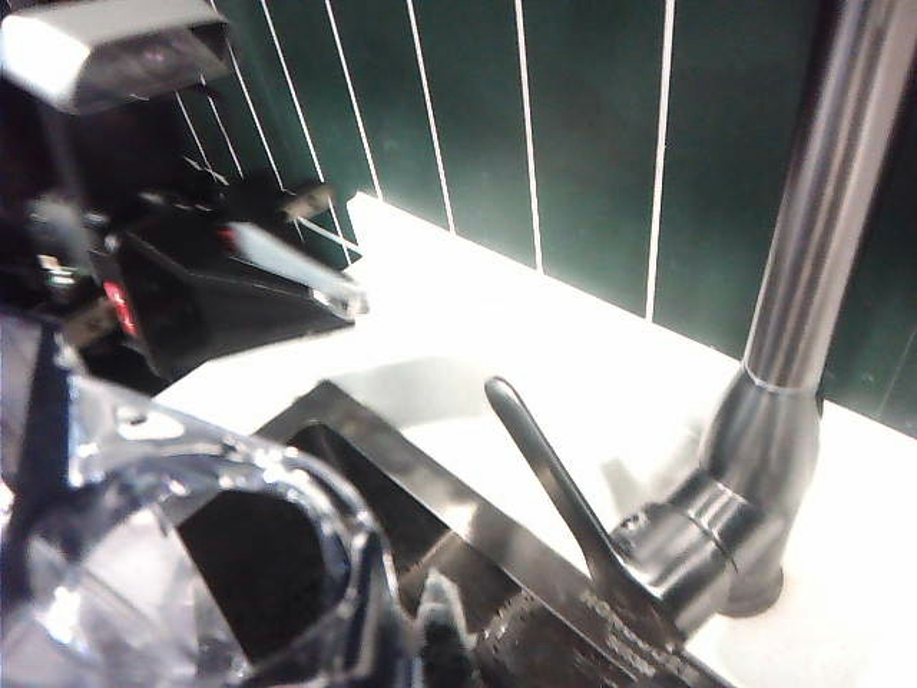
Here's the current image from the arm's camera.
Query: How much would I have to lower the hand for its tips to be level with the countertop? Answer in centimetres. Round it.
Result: approx. 22 cm
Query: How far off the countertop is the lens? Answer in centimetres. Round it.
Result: approx. 31 cm
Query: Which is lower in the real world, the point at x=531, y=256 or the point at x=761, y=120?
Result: the point at x=531, y=256
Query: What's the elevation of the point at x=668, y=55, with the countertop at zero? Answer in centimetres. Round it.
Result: approx. 20 cm
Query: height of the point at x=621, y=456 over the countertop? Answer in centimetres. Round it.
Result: approx. 0 cm
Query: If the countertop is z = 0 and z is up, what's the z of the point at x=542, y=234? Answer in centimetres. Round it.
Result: approx. 9 cm
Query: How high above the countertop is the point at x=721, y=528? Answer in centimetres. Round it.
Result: approx. 9 cm
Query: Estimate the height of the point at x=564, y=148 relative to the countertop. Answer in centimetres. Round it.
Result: approx. 15 cm
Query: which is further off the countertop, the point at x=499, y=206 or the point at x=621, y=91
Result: the point at x=621, y=91
